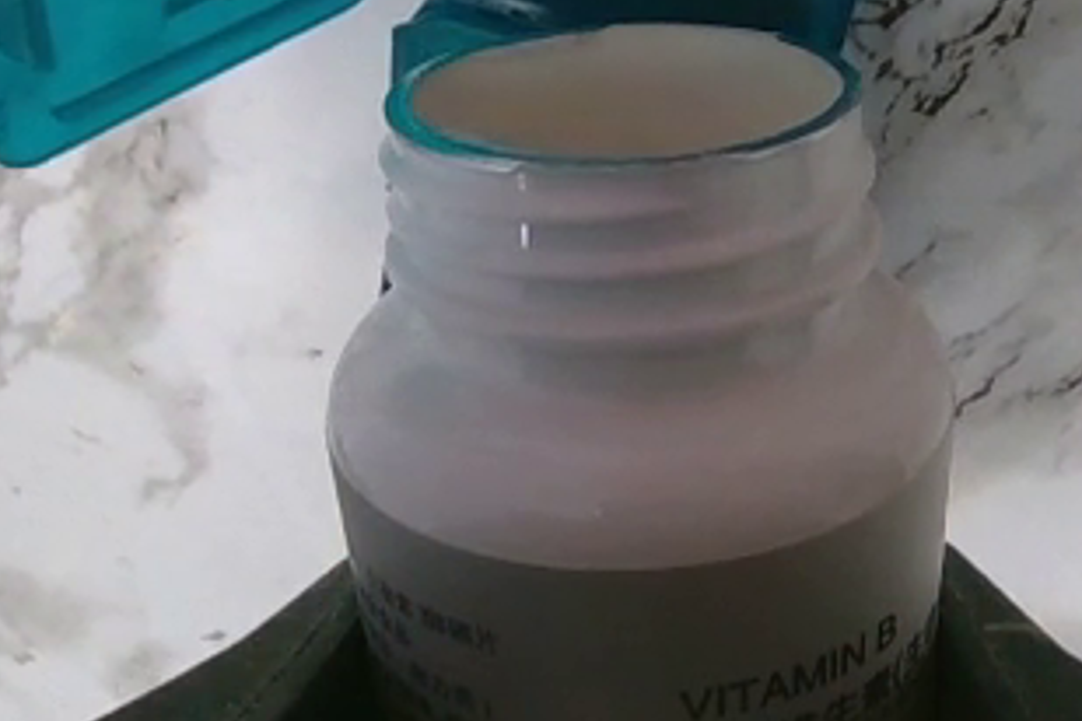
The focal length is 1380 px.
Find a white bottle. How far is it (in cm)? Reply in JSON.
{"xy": [646, 407], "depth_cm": 9.3}
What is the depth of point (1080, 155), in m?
0.146
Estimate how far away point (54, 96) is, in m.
0.094
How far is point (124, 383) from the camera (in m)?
0.208
